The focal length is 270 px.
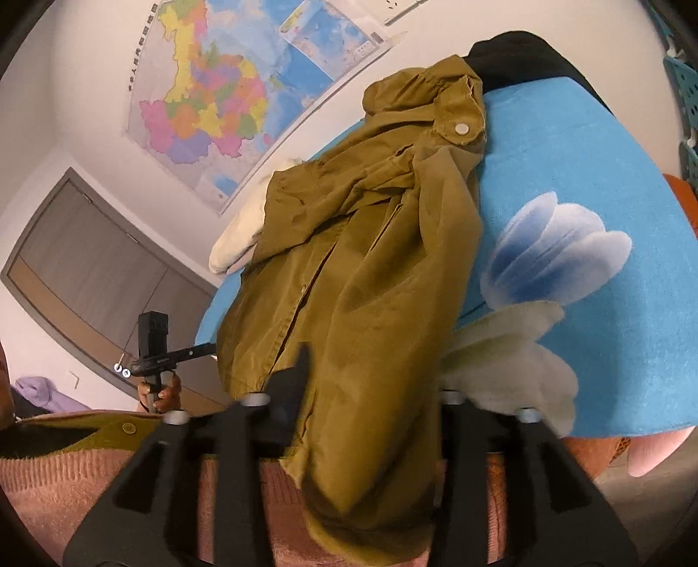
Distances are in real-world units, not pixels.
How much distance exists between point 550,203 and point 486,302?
8.1cm

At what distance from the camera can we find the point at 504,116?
0.216 metres

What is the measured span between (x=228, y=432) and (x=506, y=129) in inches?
12.26

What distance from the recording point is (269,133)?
0.628 metres

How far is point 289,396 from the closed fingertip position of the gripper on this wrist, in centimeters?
5.2

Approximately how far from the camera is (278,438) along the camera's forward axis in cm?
6.6

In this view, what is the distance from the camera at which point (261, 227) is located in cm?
53.2

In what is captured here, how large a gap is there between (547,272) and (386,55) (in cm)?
51.0

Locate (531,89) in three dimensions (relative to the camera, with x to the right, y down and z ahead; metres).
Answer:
(0.220, -0.232, 0.196)

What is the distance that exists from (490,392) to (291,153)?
0.738m

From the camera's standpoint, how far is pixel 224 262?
0.717m

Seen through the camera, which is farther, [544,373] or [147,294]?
[147,294]

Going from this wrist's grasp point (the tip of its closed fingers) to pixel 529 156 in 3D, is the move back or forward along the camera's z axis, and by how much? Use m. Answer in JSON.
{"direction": "forward", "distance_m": 0.036}

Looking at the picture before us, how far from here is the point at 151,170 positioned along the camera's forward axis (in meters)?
0.899

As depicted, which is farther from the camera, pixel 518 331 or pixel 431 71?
pixel 431 71

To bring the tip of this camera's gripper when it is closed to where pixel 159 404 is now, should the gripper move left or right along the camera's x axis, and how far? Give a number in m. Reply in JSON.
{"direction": "left", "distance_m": 0.282}

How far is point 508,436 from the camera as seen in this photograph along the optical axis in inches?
2.37

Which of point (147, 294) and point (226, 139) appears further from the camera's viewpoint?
point (147, 294)

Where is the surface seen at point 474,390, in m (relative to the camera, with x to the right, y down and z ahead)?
(0.062, 0.052, 0.113)

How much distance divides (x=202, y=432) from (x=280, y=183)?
465 millimetres

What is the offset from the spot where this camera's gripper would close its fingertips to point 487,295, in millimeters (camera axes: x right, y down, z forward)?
(79, -30, 9)

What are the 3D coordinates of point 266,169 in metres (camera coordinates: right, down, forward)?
(-0.249, -0.356, 0.754)

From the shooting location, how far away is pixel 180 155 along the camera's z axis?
2.577ft

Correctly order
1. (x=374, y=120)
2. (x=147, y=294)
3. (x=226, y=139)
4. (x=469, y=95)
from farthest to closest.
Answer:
(x=147, y=294), (x=226, y=139), (x=374, y=120), (x=469, y=95)

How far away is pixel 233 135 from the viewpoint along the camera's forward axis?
2.171 feet

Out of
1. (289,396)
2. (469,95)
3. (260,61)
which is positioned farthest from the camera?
(260,61)

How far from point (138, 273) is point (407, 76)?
71.71 inches
